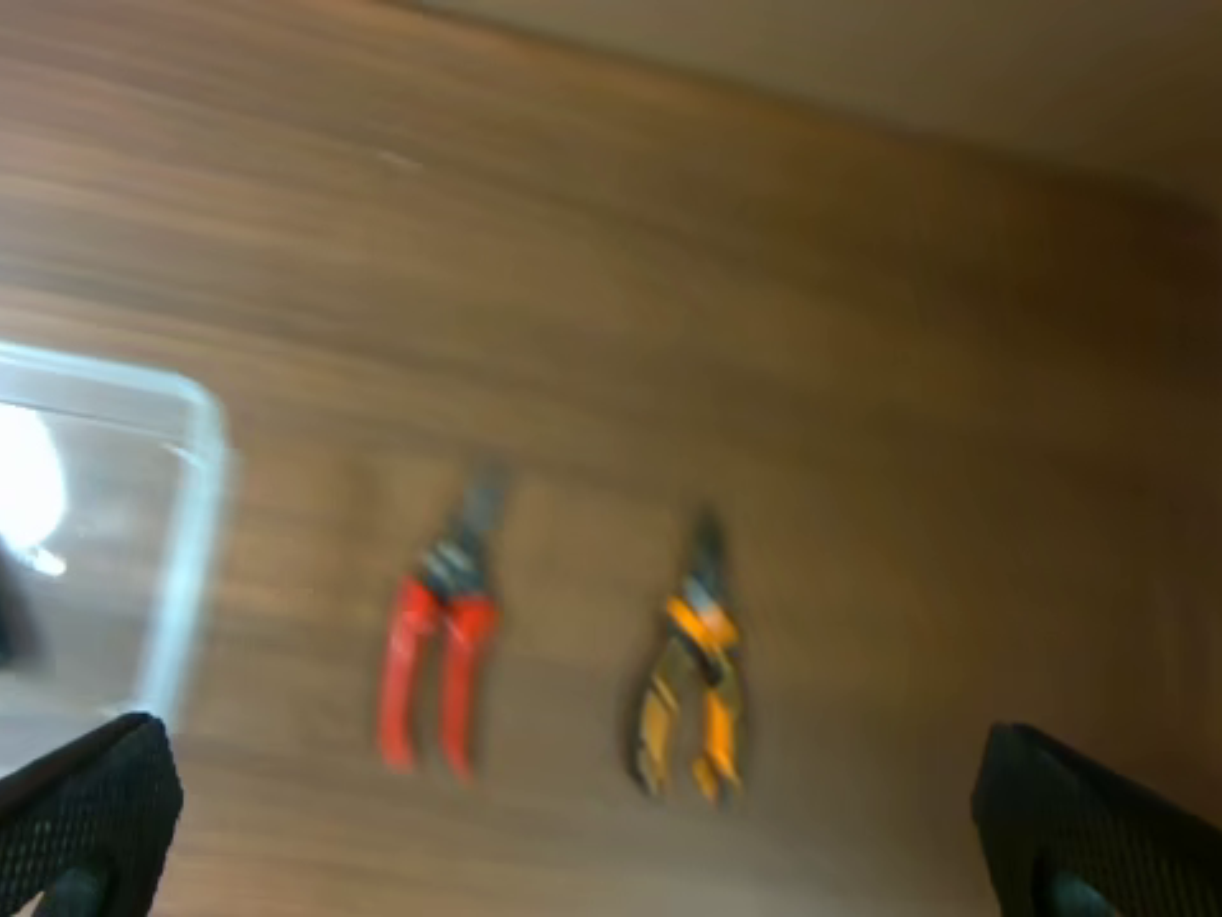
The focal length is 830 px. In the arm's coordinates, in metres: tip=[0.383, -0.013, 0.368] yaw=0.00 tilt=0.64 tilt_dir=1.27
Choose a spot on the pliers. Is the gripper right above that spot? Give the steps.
Pliers: at (446, 597)
Spot straight below the gripper: (430, 635)
Gap right in the picture ≈ 0.008 m
Gap up in the picture ≈ 0.022 m
Picture right, in the arm's axes = (cos(yaw), sin(yaw)) = (cos(0.00), sin(0.00)) = (1.000, 0.000)
Picture up, in the arm's axes = (-sin(yaw), cos(yaw)) = (0.000, 1.000)
Move = gap right · picture right + gap up · picture up = 0.008 · (1.000, 0.000) + 0.022 · (0.000, 1.000) = (0.008, 0.022) m
Target = tip + move = (0.383, -0.013) + (0.008, 0.022) = (0.391, 0.009) m
Distance to move = √(0.008² + 0.022²) = 0.023 m
Lined up (within 0.02 m)? 0.023 ≥ 0.02, so no
